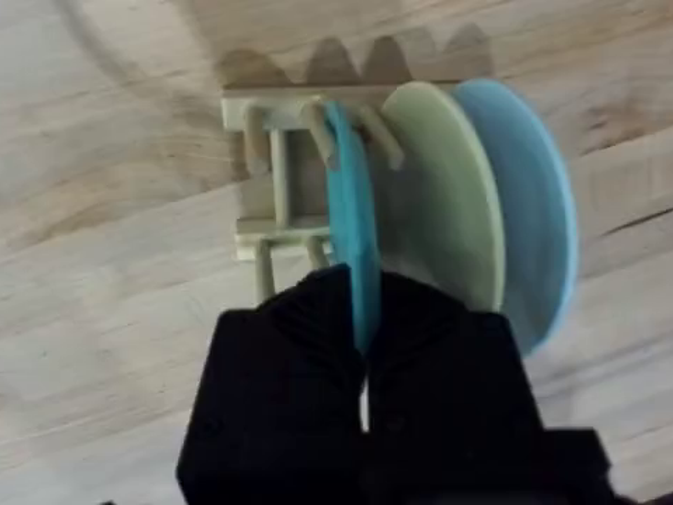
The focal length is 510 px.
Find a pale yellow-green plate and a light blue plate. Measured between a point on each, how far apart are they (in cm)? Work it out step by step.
Pale yellow-green plate: at (440, 230), depth ≈ 19.7 cm
Light blue plate: at (518, 142), depth ≈ 17.8 cm
Difference in the image plane ≈ 3.8 cm
Depth difference = 19.7 - 17.8 = 1.9 cm
Distance = sqrt(difference in the image plane^2 + depth difference^2) = sqrt(3.8^2 + 1.9^2) = 4.2 cm
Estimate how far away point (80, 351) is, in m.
0.28
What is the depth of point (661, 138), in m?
0.29
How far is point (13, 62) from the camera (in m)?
0.21
